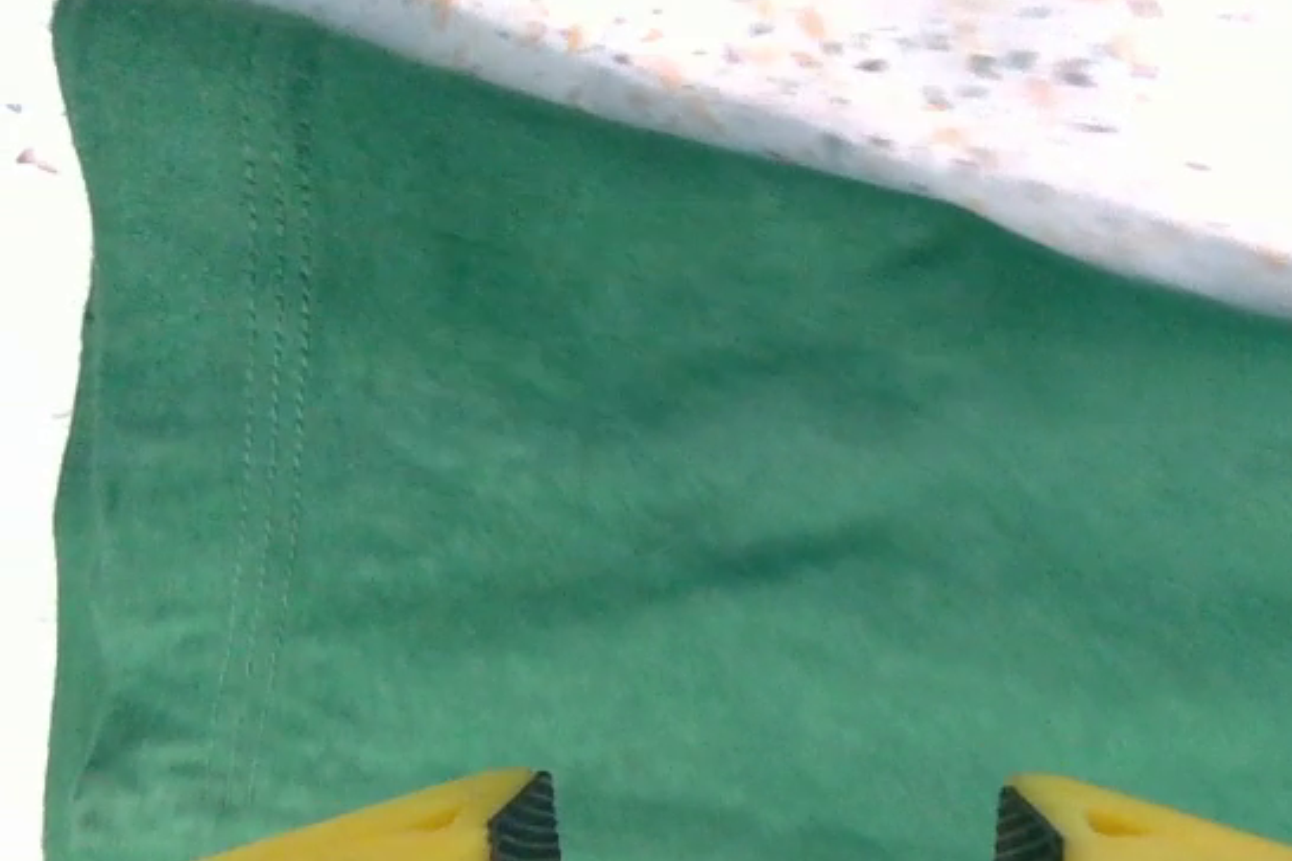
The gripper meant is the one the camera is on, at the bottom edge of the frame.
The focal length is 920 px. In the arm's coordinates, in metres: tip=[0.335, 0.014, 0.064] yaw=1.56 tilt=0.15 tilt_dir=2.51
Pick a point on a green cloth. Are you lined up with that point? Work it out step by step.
Green cloth: pixel (765, 500)
Spot straight below the gripper: (740, 582)
Offset right in the image ≈ 0.004 m
Offset up in the image ≈ 0.014 m
Image right, in the arm's axes = (cos(yaw), sin(yaw)) = (cos(1.56), sin(1.56)) = (0.011, 1.000)
Image up, in the arm's axes = (-sin(yaw), cos(yaw)) = (-1.000, 0.011)
Move = offset right * image right + offset up * image up = 0.004 * (0.011, 1.000) + 0.014 * (-1.000, 0.011) = (-0.014, 0.004) m
Goal = tip + move = (0.335, 0.014) + (-0.014, 0.004) = (0.321, 0.018) m
Distance to move = sqrt((-0.014)^2 + 0.004^2) = 0.015 m
Lined up (within 0.02 m)? 0.015 < 0.02, so yes
